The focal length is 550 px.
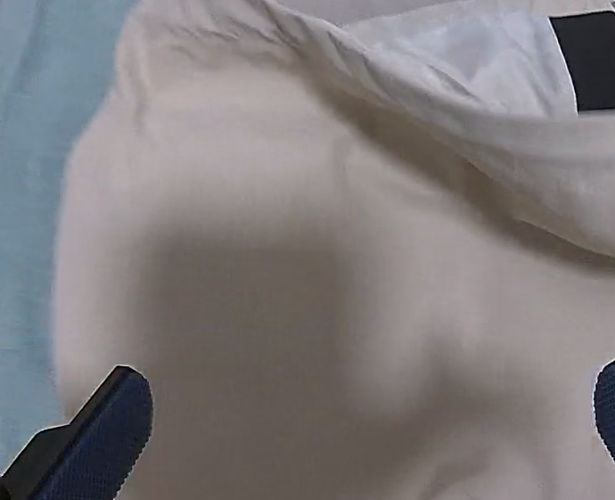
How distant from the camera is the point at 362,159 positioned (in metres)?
0.226

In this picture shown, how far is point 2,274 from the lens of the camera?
24.6 centimetres

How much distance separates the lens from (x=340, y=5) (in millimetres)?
289

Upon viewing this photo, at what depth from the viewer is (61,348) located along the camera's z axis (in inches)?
8.35

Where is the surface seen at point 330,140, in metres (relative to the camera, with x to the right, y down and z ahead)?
(0.009, -0.046, 0.227)

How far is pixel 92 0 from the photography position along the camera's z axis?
0.946 ft

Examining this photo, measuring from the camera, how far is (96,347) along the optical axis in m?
0.212

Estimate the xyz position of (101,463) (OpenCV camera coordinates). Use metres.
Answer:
(-0.040, 0.040, 0.095)

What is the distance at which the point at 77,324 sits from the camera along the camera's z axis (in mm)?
214

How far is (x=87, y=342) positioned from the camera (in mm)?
212

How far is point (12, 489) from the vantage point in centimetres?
7.4
